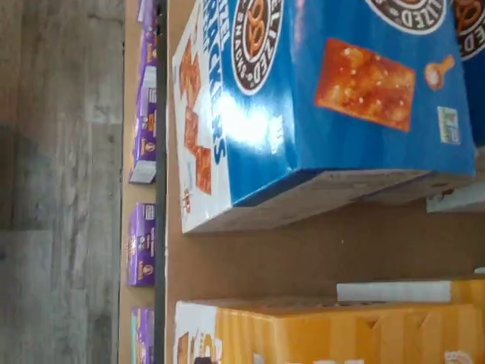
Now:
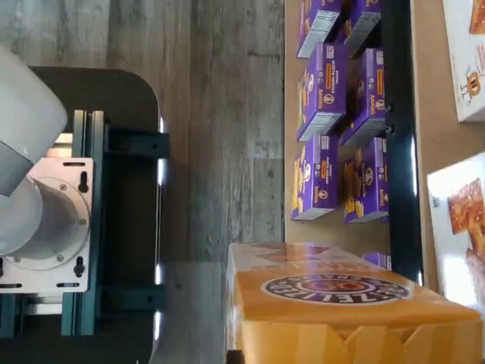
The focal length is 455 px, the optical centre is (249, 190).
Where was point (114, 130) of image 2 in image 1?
out of view
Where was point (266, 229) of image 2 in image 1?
[105, 195]
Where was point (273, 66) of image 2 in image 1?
[114, 30]
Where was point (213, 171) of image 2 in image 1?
[45, 134]
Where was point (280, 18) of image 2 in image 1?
out of view
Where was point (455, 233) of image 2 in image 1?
[179, 95]
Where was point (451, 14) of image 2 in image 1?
out of view
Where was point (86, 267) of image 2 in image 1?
out of view
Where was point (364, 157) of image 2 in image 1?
hidden
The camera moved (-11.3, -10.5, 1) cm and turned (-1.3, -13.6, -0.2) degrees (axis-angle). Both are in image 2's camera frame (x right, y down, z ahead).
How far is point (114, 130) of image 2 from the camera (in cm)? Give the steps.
Same point in image 1: out of view, so can't triangulate
Depth ≈ 70.1 cm
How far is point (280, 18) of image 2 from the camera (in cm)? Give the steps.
Same point in image 1: out of view, so can't triangulate
Depth ≈ 117.8 cm
